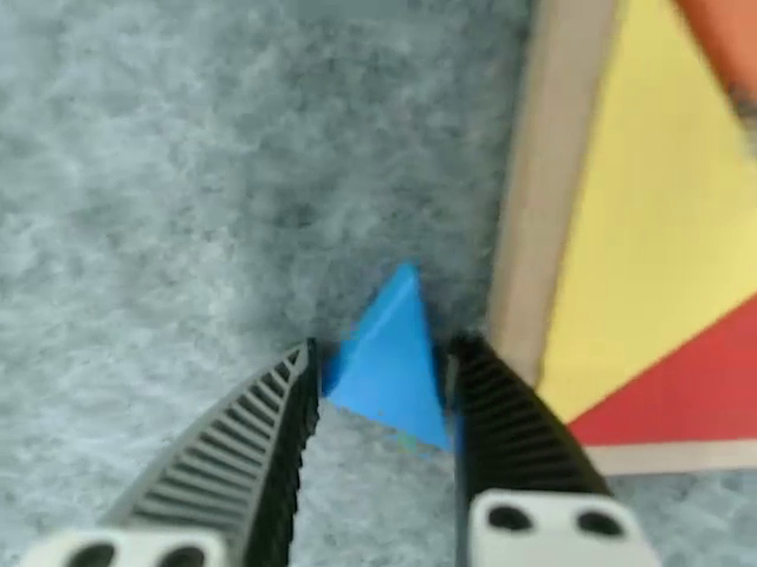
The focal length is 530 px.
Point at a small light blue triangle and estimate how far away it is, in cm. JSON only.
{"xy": [390, 360], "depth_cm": 11.0}
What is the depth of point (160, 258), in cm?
10.2
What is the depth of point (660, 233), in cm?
10.5
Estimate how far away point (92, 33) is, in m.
0.085
